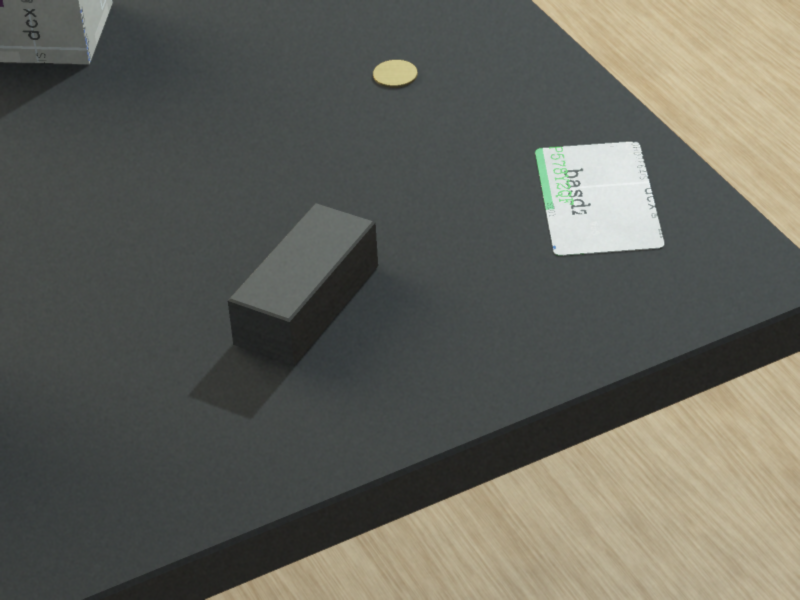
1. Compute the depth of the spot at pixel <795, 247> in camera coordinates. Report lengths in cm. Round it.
102 cm.
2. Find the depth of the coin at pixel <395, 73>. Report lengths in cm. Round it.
114 cm.
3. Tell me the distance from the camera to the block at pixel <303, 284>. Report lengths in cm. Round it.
97 cm.
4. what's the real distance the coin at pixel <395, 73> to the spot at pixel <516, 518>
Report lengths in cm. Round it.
86 cm.
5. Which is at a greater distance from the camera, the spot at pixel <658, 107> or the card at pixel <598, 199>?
The spot at pixel <658, 107>.
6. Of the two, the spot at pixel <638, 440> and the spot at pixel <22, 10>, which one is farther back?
The spot at pixel <638, 440>.
